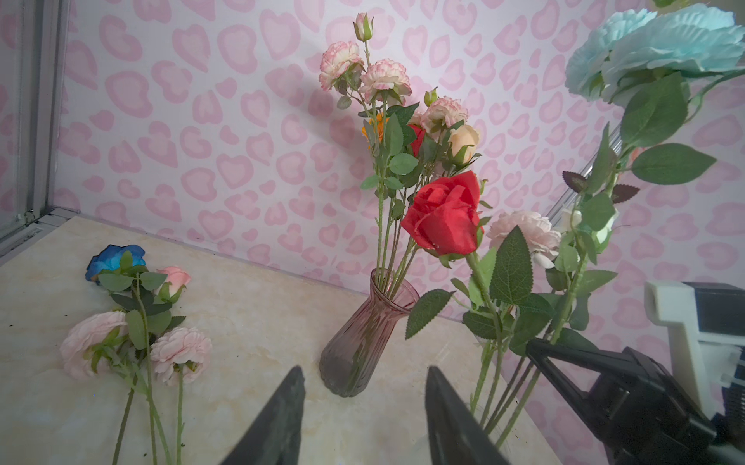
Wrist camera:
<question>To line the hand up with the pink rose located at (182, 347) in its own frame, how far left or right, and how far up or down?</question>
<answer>Left by 0.245 meters, down by 0.207 meters.</answer>
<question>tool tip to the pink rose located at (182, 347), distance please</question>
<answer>0.377 meters.</answer>
